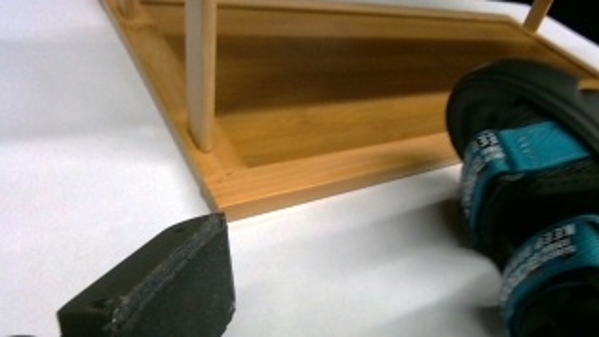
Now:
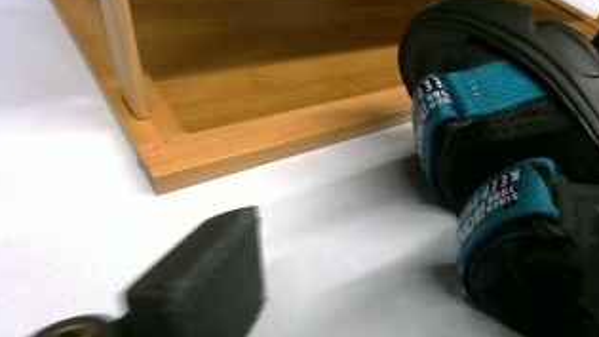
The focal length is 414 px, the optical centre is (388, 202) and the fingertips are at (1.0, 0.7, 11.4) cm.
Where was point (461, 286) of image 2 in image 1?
[505, 329]
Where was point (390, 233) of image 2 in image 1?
[432, 273]
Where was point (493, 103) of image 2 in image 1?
[541, 160]
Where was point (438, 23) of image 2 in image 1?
[489, 84]
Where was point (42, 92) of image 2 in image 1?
[114, 121]
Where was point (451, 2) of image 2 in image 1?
[501, 66]
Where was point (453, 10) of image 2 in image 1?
[504, 73]
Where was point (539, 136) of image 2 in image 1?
[582, 192]
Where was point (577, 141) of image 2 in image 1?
out of view
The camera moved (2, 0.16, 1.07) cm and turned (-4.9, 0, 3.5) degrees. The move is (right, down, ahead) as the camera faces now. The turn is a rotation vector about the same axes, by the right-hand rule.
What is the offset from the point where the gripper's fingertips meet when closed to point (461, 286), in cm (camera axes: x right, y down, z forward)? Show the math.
In image 1: (505, 329)
Lens distortion: small
Without the rotation = (505, 329) rotated by (4.9, 0, -3.5) degrees = (509, 284)
Shift in x = 509 - 461 = 48 px
Pixels from centre = 509 - 388 = 121 px
Depth = (focal length * move right - pixels from centre * move ahead) / shift = (414 * 2 - 121 * 1.07) / 48 = (828 - 129.47) / 48 = 698.53 / 48 = 14.6 cm
Right of the camera = (x - centre x) * depth / focal length = (461 - 388) * 14.6 / 414 = 2.6 cm
Down from the camera = (y - centre y) * depth / focal length = (286 - 202) * 14.6 / 414 = 3.0 cm
Offset = (right, down, depth) - fingertips = (2.6, 3.0, 14.6) - (1.0, 0.7, 11.4) = (1.6, 2.3, 3.2) cm
Between the fingers? no
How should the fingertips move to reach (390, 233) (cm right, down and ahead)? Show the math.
In image 1: (432, 273)
Lens distortion: small
Without the rotation = (432, 273) rotated by (4.9, 0, -3.5) degrees = (435, 234)
Shift in x = 435 - 390 = 45 px
Pixels from centre = 435 - 388 = 47 px
Depth = (focal length * move right - pixels from centre * move ahead) / shift = (414 * 2 - 47 * 1.07) / 45 = (828 - 50.29) / 45 = 777.71 / 45 = 17.3 cm
Right of the camera = (x - centre x) * depth / focal length = (390 - 388) * 17.3 / 414 = 0.1 cm
Down from the camera = (y - centre y) * depth / focal length = (233 - 202) * 17.3 / 414 = 1.3 cm
Offset = (right, down, depth) - fingertips = (0.1, 1.3, 17.3) - (1.0, 0.7, 11.4) = (-0.9, 0.6, 5.9) cm
Between the fingers? no
